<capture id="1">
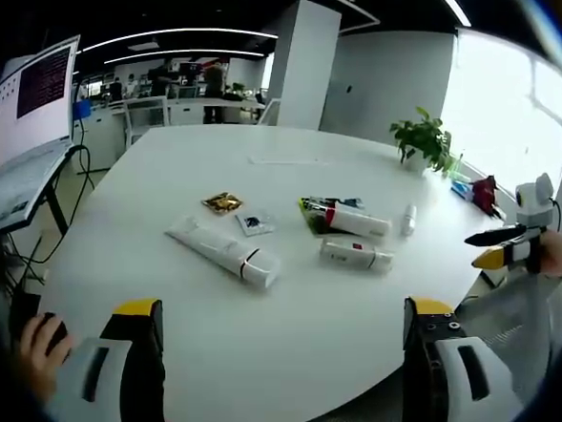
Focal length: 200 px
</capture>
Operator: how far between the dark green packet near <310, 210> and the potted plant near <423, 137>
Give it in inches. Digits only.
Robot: 33.8
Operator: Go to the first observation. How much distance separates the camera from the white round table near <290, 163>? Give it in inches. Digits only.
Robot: 24.6
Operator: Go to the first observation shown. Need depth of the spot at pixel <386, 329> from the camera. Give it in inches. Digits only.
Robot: 7.9
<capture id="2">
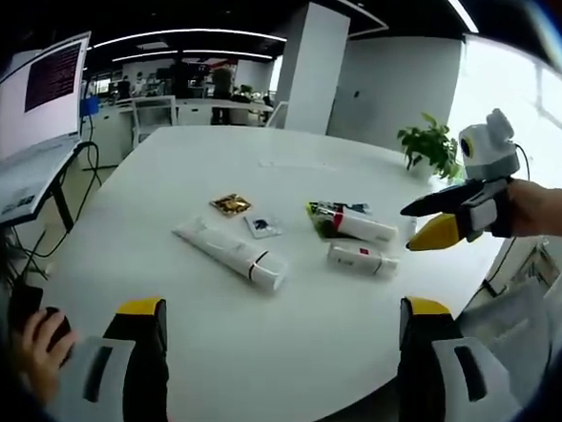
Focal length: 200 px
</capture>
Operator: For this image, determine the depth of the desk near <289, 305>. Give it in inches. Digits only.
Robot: 9.0
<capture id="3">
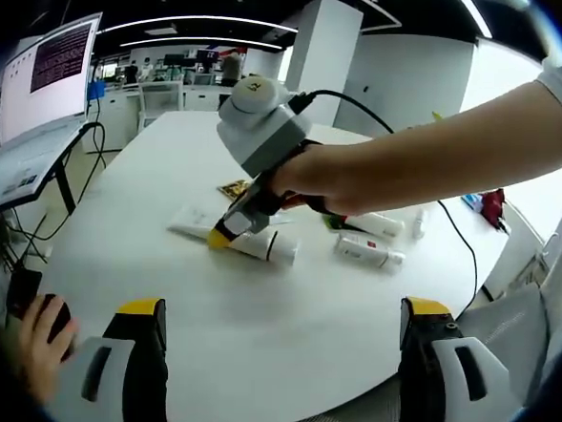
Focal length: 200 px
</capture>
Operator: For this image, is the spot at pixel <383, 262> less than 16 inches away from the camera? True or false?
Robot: true
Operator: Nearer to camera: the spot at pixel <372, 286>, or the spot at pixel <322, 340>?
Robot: spot at pixel <322, 340>
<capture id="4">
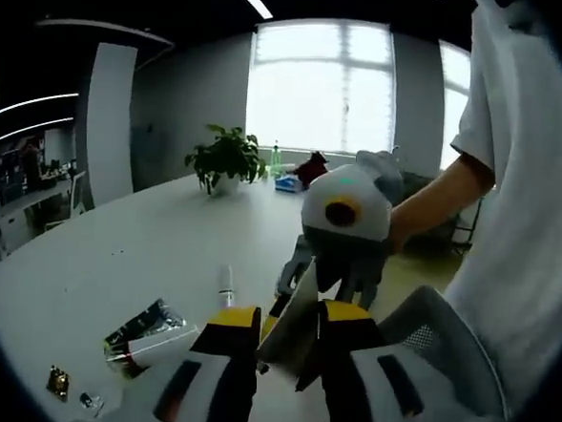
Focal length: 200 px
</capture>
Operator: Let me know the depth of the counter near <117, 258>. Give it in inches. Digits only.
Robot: 16.4
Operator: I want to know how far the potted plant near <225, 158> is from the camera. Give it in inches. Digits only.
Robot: 34.6
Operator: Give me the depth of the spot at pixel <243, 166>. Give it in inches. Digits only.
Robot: 35.1
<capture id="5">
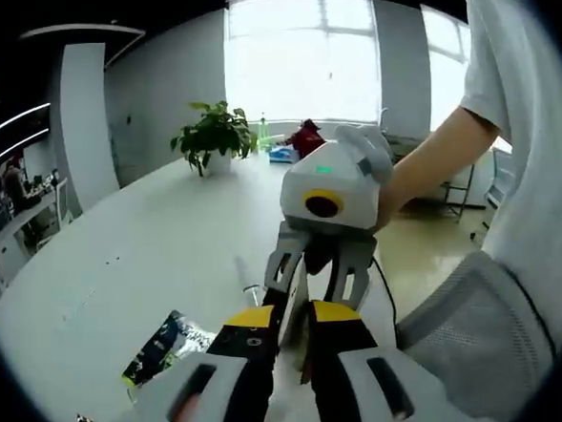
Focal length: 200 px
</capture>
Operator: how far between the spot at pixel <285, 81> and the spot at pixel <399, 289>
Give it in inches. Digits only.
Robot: 90.6
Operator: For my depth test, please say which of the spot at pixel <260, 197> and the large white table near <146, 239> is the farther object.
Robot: spot at pixel <260, 197>
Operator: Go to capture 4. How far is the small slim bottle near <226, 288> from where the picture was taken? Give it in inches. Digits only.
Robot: 13.5
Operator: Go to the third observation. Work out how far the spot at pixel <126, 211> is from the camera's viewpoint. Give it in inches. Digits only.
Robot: 10.6
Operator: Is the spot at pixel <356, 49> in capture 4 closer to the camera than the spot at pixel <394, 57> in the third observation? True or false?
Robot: true
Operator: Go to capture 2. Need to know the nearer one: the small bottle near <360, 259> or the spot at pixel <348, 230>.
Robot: small bottle near <360, 259>
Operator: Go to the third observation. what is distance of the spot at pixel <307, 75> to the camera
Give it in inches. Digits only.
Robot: 92.7
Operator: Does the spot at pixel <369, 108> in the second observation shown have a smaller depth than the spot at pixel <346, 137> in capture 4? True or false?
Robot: false
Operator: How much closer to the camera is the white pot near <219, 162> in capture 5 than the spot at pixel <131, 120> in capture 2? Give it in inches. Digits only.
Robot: 32.1
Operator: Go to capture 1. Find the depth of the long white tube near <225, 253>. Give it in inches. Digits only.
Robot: 9.9
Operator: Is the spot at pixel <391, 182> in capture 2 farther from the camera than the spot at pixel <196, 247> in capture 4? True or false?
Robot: true
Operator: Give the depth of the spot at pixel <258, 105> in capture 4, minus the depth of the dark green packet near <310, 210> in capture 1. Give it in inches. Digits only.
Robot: 74.8
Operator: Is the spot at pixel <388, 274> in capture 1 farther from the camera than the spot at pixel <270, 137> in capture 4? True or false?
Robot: false
